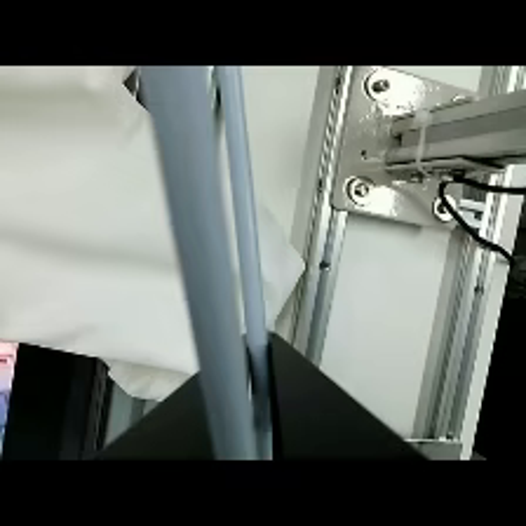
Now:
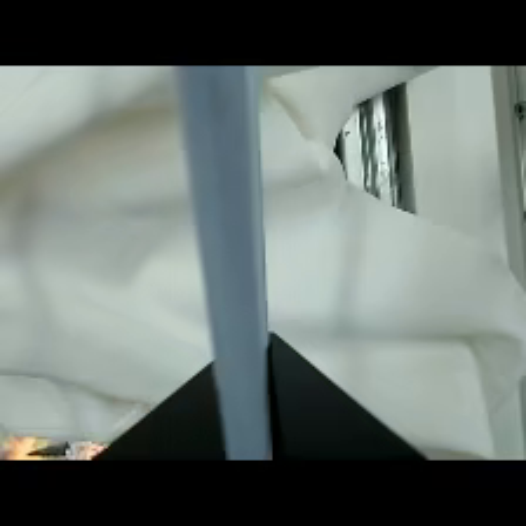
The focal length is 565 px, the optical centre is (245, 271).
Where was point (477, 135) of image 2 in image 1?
[298, 90]
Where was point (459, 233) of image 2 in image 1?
[253, 176]
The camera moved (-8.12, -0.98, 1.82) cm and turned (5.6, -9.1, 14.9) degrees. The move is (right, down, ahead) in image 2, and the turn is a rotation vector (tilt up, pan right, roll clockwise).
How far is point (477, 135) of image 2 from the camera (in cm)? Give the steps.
Match in image 1: (298, 90)
Lens distortion: small
With the camera's turn undone = (298, 90) rotated by (-5.6, 9.1, -14.9) degrees = (345, 127)
Parallax in x = 345 - 477 = -132 px
Pixels from centre = 345 - 245 = 100 px
Depth = (focal length * move right - pixels from centre * move ahead) / parallax = (565 * (-8.12) - 100 * 1.82) / (-132) = (-4587.8 - 182) / (-132) = -4769.8 / (-132) = 36.1 cm
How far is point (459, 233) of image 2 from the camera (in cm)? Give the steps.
Match in image 1: (253, 176)
Lens distortion: small
With the camera's turn undone = (253, 176) rotated by (-5.6, 9.1, -14.9) degrees = (324, 220)
Parallax in x = 324 - 459 = -135 px
Pixels from centre = 324 - 245 = 79 px
Depth = (focal length * move right - pixels from centre * move ahead) / parallax = (565 * (-8.12) - 79 * 1.82) / (-135) = (-4587.8 - 143.78) / (-135) = -4731.58 / (-135) = 35.0 cm
